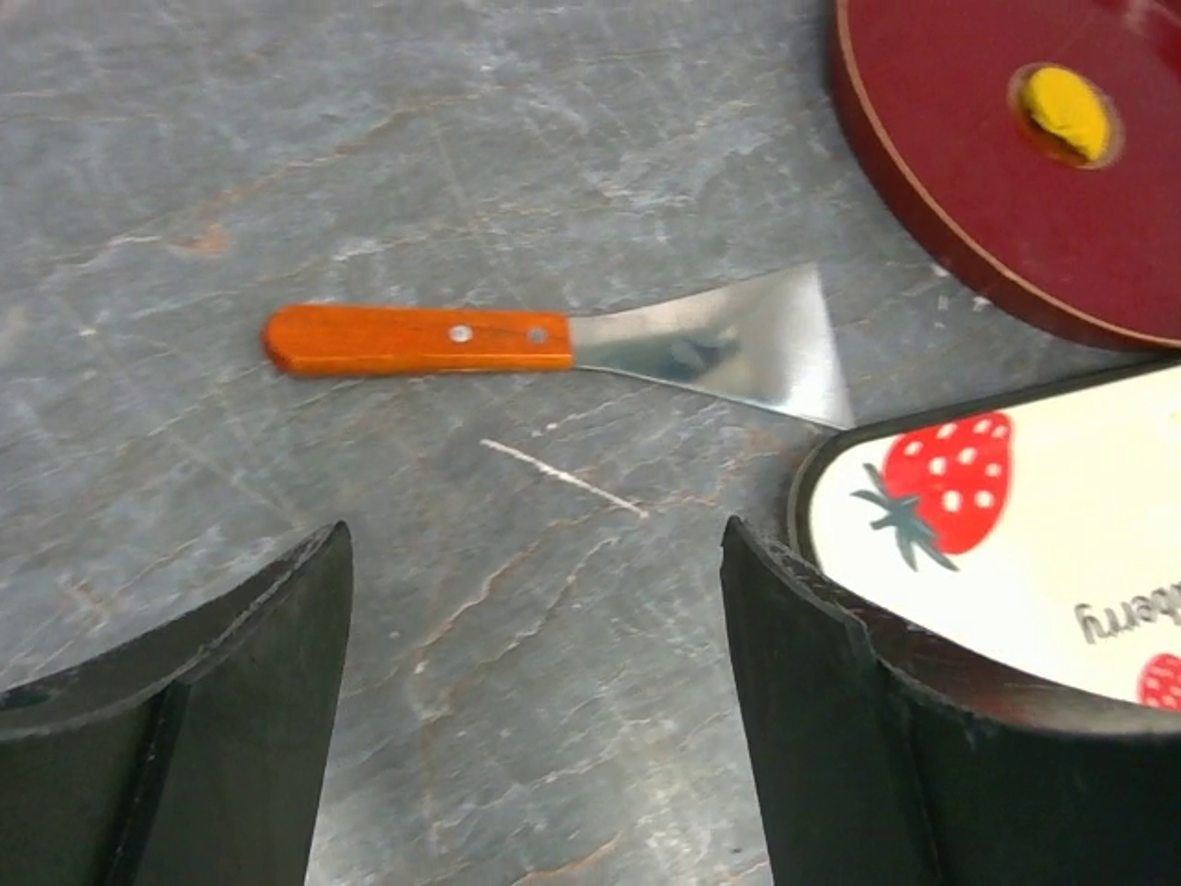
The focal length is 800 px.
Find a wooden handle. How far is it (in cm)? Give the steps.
Location: (329, 340)
Edge pixels: (264, 340), (569, 340)
Span in pixels = 569 - 264 = 305 px
True span ~ 11.3 cm
Depth = focal length * true span / span in pixels = 800 * 11.3 / 305 = 29.6 cm
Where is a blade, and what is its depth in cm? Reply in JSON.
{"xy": [731, 342], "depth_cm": 34.4}
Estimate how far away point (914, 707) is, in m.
0.07
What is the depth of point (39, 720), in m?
0.06
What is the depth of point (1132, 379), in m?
0.37
